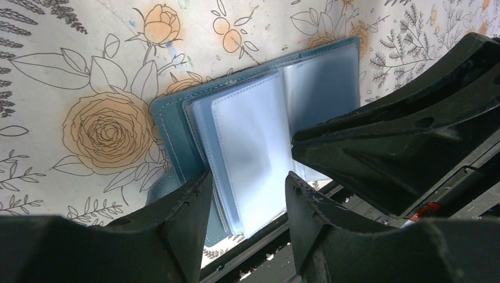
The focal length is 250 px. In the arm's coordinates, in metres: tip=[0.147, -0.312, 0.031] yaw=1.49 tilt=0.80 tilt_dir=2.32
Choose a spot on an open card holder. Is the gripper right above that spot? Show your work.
Open card holder: at (171, 124)
Where the gripper would land: (237, 169)
Offset right in the image ~ -0.036 m
Offset up in the image ~ 0.032 m
Image right, in the arm's axes = (cos(yaw), sin(yaw)) = (cos(1.49), sin(1.49)) = (0.081, 0.997)
Image up, in the arm's axes = (-sin(yaw), cos(yaw)) = (-0.997, 0.081)
Move = offset right * image right + offset up * image up = -0.036 * (0.081, 0.997) + 0.032 * (-0.997, 0.081) = (-0.035, -0.033) m
New position = tip + move = (0.147, -0.312) + (-0.035, -0.033) = (0.112, -0.345) m
Length of the move = sqrt((-0.035)**2 + (-0.033)**2) = 0.048 m
Lined up (within 0.02 m)? 0.048 >= 0.02, so no
